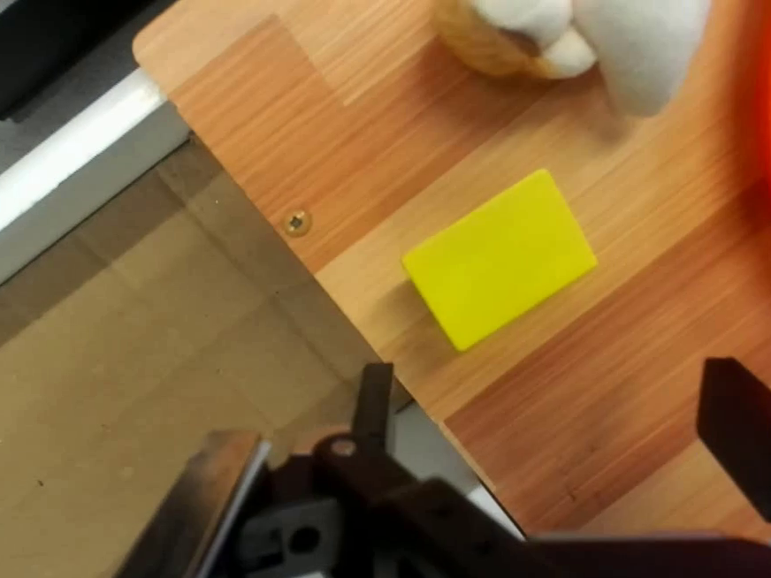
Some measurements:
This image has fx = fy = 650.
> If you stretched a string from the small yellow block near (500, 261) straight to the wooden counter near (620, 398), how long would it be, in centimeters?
7.3 cm
